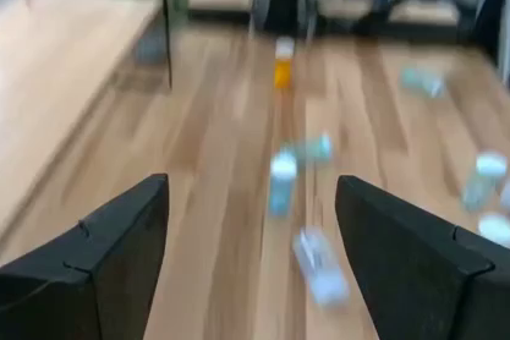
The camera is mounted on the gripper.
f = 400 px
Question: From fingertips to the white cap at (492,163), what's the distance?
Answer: Roughly 0.400 meters.

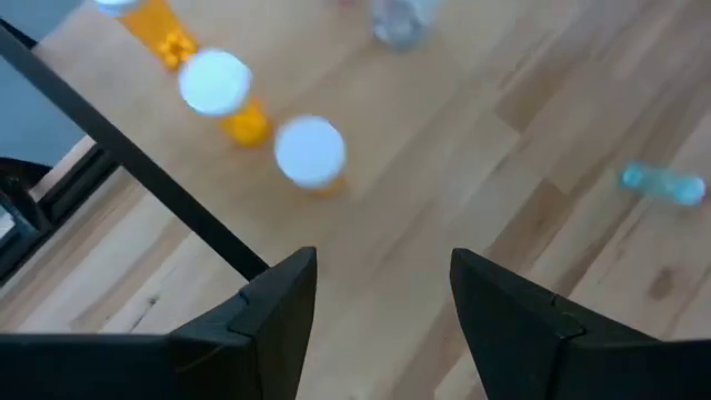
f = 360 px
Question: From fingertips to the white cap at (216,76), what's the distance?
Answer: Roughly 0.101 meters.

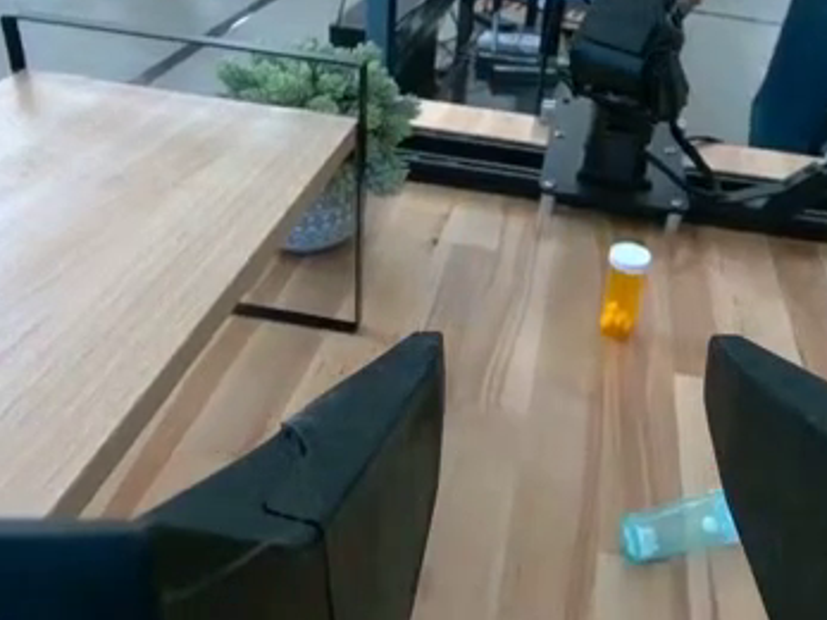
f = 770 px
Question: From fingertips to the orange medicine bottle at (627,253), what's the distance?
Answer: Roughly 0.395 meters.

